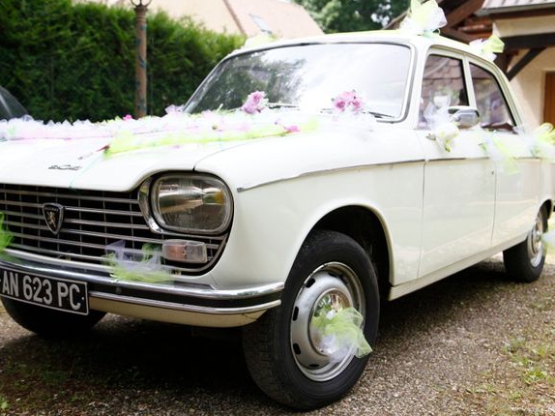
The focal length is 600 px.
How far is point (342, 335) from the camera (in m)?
2.600
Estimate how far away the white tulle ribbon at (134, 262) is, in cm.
230.3
